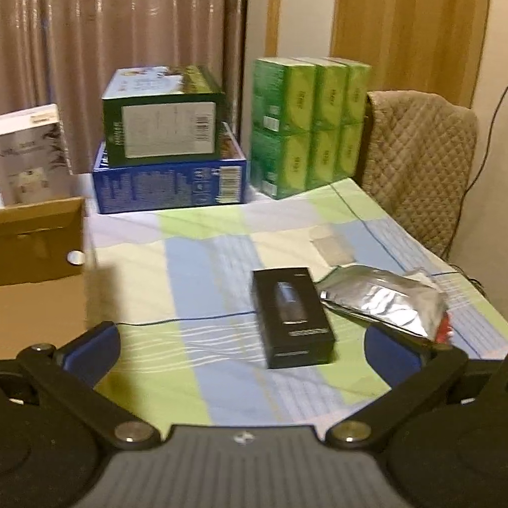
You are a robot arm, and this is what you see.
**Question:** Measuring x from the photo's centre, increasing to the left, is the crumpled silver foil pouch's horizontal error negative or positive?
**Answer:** negative

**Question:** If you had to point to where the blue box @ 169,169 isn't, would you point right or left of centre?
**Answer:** right

